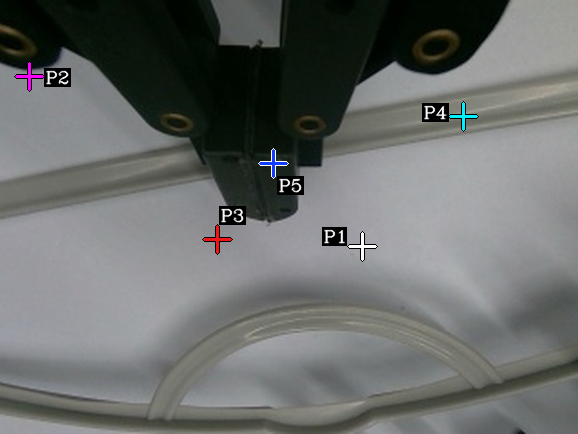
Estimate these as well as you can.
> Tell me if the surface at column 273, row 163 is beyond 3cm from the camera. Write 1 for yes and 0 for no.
1
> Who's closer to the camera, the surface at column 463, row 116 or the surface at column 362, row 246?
the surface at column 463, row 116
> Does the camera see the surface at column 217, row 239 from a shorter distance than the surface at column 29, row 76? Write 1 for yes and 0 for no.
0
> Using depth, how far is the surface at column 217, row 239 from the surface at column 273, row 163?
approx. 4.7cm
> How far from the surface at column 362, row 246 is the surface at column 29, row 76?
approx. 9.4cm
